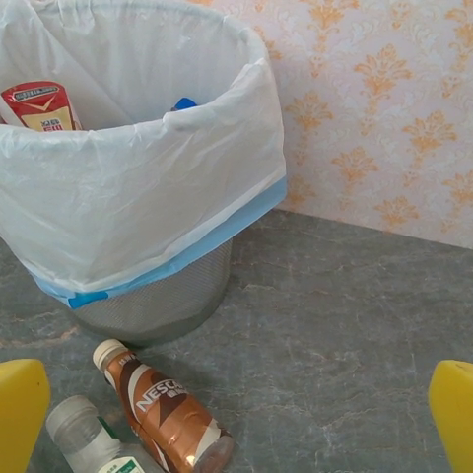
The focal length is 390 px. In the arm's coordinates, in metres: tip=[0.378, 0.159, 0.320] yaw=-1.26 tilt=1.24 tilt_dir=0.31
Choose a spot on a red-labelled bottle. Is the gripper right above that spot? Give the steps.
Red-labelled bottle: pixel (42, 105)
Where the gripper would land: below the image
Offset right in the image ≈ -0.174 m
Offset up in the image ≈ 0.281 m
Image right, in the arm's axes = (cos(yaw), sin(yaw)) = (cos(-1.26), sin(-1.26)) = (0.306, -0.952)
Image up, in the arm's axes = (-sin(yaw), cos(yaw)) = (0.952, 0.306)
Move = offset right × image right + offset up × image up = -0.174 × (0.306, -0.952) + 0.281 × (0.952, 0.306) = (0.214, 0.252) m
New position = tip + move = (0.378, 0.159) + (0.214, 0.252) = (0.592, 0.411) m
Length of the move = √(0.214² + 0.252²) = 0.331 m
Lined up (within 0.02 m)? 0.331 ≥ 0.02, so no
